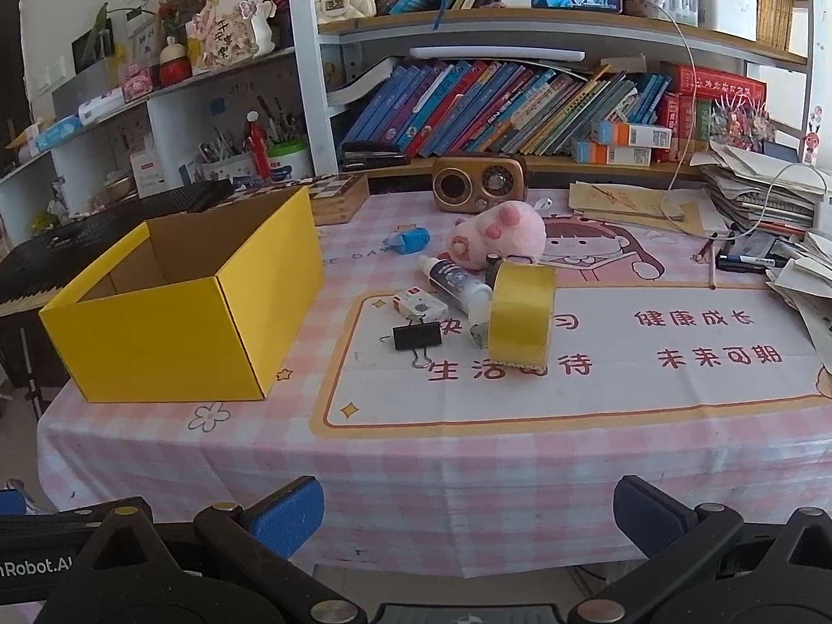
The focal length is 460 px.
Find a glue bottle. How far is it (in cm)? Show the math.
Pixel: (458, 287)
Edge pixels: (449, 304), (480, 281)
Apparent size = sqrt((480 - 449)**2 + (304 - 281)**2) = 39 px
True size ~ 3.8 cm
Distance from the camera = focal length * true size / apparent size = 460 * 3.8 / 39 = 44.8 cm
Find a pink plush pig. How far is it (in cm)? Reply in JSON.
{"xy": [512, 227], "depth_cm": 45.9}
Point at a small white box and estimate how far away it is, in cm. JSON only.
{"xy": [147, 172], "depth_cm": 81.5}
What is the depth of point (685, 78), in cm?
68.0
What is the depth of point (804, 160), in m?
0.646
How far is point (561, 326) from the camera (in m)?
0.417
